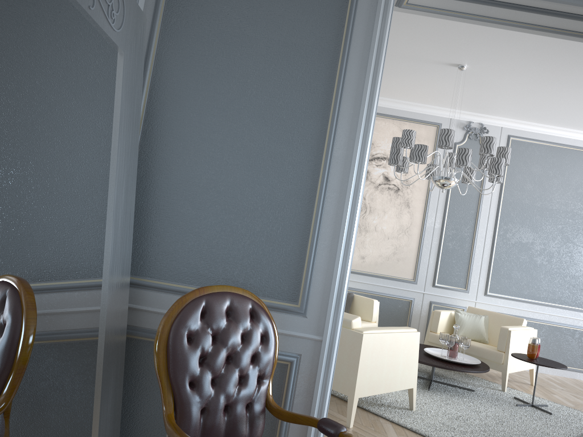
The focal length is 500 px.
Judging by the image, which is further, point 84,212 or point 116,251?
point 116,251

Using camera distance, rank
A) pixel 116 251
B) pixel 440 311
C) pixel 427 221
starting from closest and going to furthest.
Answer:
1. pixel 116 251
2. pixel 440 311
3. pixel 427 221

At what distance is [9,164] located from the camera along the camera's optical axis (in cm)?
110

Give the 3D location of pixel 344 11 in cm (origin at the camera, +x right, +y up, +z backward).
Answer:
(22, 82, -208)

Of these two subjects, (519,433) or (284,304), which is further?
(519,433)

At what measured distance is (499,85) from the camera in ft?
15.4

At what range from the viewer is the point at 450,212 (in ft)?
18.7

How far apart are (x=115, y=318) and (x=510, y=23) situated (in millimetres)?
2125

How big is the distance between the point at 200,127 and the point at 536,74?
3431 millimetres

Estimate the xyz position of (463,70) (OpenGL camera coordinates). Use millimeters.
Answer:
(1489, 1210, -4379)

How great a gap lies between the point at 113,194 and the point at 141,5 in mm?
828

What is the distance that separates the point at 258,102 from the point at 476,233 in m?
4.29

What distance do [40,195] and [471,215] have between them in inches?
204

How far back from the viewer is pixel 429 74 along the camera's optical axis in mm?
4728

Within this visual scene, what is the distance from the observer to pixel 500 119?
5.68 metres

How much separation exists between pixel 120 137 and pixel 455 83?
390 cm

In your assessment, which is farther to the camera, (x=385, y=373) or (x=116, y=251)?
(x=385, y=373)

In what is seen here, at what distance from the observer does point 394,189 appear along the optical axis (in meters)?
5.70

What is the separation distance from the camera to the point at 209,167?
80.6 inches

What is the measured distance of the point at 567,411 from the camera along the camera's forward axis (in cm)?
410

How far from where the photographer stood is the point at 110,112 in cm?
169

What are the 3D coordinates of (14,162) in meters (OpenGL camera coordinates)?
(-0.61, 0.10, -1.12)

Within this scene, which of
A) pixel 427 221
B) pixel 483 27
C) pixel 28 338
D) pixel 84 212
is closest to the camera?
pixel 28 338
